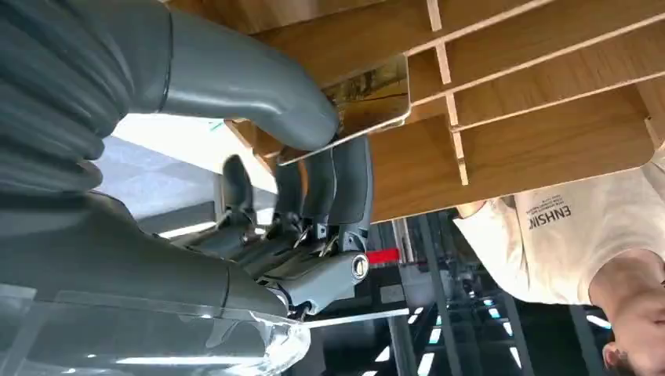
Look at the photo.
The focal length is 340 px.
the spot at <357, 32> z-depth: 14.5 cm
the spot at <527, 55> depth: 14.5 cm
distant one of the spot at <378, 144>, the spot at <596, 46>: the spot at <378, 144>
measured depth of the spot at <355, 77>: 14.1 cm
